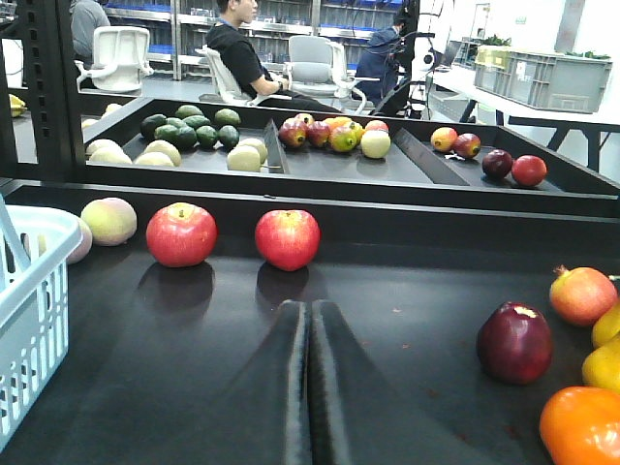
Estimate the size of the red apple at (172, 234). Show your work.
Physical size: about 10.0 cm
Edge pixels: (146, 234), (217, 234)
Size in pixels = 217 - 146 = 71 px
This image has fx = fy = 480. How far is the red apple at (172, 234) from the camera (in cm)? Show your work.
Depth = focal length * physical size / size in pixels = 480 * 10.0 / 71 = 67.6 cm
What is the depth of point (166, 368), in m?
0.52
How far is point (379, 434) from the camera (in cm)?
6.5
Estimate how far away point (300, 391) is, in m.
0.08
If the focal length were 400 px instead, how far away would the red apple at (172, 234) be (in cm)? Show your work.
Depth = focal length * physical size / size in pixels = 400 * 10.0 / 71 = 56.3 cm
